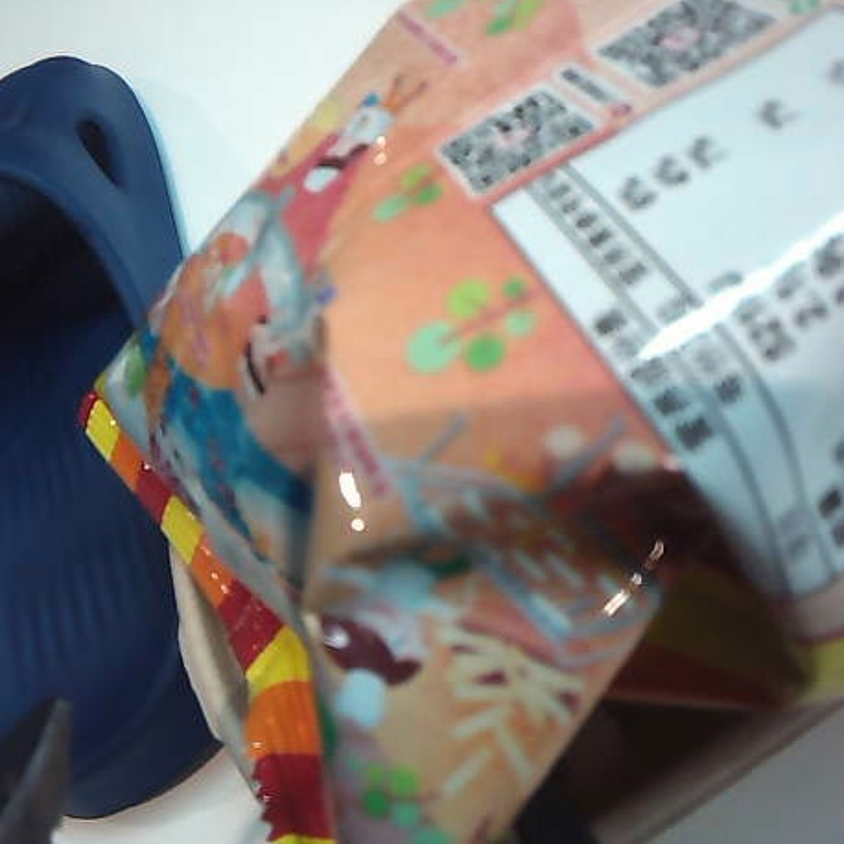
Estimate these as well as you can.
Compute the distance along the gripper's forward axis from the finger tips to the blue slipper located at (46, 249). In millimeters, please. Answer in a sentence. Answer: The axial distance from the jaws to the blue slipper located at (46, 249) is 205 millimeters.
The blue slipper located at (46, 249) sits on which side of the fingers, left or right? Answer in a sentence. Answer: Measured against the claw, the blue slipper located at (46, 249) lies left.
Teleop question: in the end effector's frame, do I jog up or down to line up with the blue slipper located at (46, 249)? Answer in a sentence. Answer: To aim directly at the blue slipper located at (46, 249), the end effector must shift, in its own frame, down.
